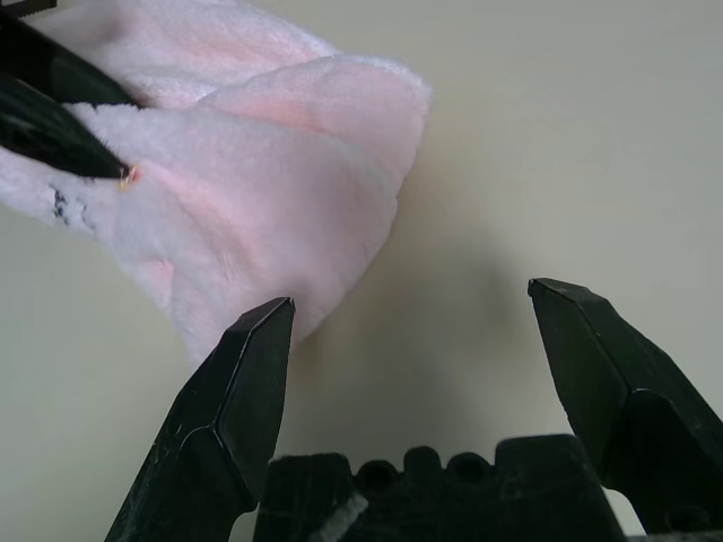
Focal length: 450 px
Operator: Find the difference in distance from the camera, the point at 397,29 versus the towel at 260,192. A rough figure will do. Tell me briefly.
Robot: 70 mm farther.
Operator: closer to camera: the point at 86,171 or the point at 209,489? Answer in a sentence.
Robot: The point at 209,489 sits closer.
Operator: Give the depth of the point at 642,258 relative to the camera. A rough figure will do. Answer in a sentence.
Robot: The depth is 177 mm.
Operator: What's the spatial distance between the point at 642,258 and the towel at 260,192? A rough figure will do. Tell me briefly.
Robot: Looks like 153 mm.
Operator: For this image, determine the depth of the point at 373,124. A rough figure will do. Answer in a sentence.
Robot: The camera is 181 mm from the point at 373,124.
